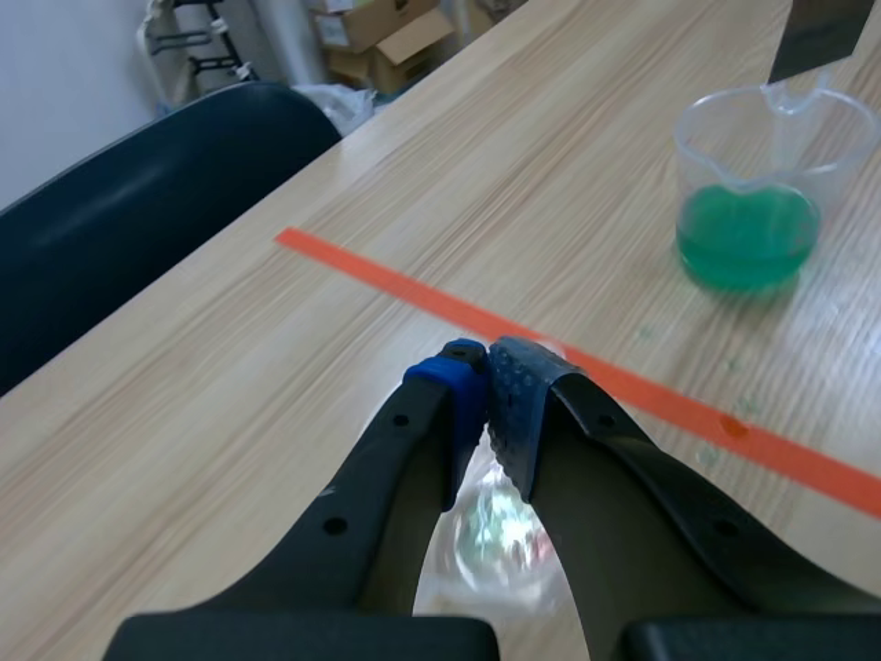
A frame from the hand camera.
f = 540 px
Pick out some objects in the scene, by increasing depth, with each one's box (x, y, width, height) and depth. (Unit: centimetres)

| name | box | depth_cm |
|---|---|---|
| orange tape strip | [277, 229, 604, 289] | 24.3 |
| clear plastic bag | [414, 434, 152, 186] | 25.1 |
| green liquid | [677, 186, 143, 105] | 29.6 |
| clear plastic cup | [675, 83, 206, 208] | 34.3 |
| black chair | [0, 83, 340, 312] | 45.4 |
| clear plastic bag | [293, 84, 81, 52] | 214.3 |
| cardboard box | [328, 10, 126, 84] | 217.0 |

